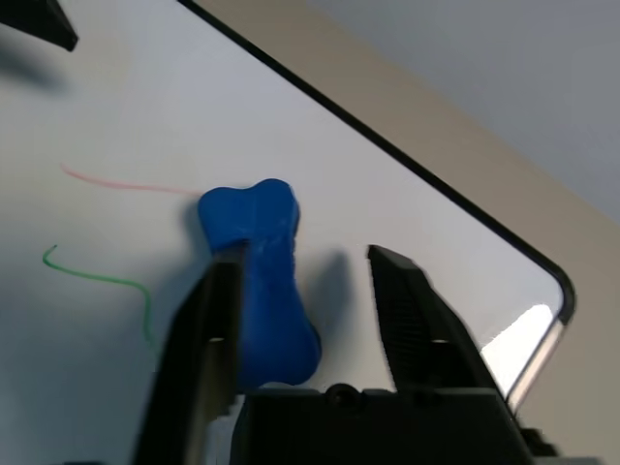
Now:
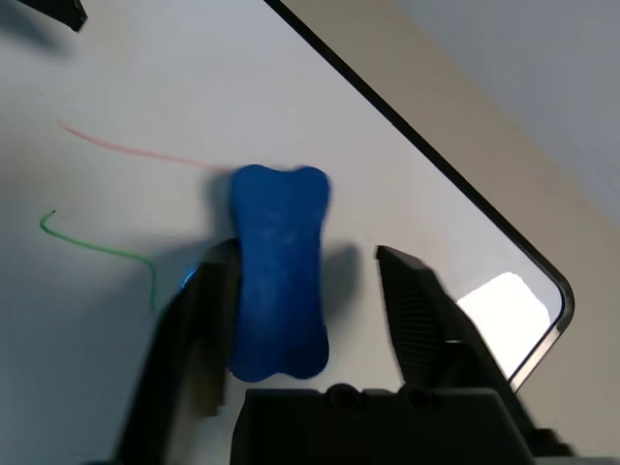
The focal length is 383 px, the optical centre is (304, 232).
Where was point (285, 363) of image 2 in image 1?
[278, 379]
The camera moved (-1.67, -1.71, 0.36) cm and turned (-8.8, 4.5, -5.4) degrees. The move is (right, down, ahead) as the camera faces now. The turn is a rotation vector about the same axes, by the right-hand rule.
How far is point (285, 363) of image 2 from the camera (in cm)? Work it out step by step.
In image 1: (278, 379)
Lens distortion: small
With the camera's turn undone = (278, 379) rotated by (8.8, -4.5, 5.4) degrees = (239, 312)
Parallax in y = 312 − 363 = -51 px
Pixels from centre = 312 − 232 = 80 px
Depth = (focal length × move down − pixels from centre × move ahead) ÷ parallax = (383 × (-1.71) − 80 × 0.36) ÷ (-51) = (-654.93 − 28.8) ÷ (-51) = -683.73 ÷ (-51) = 13.4 cm
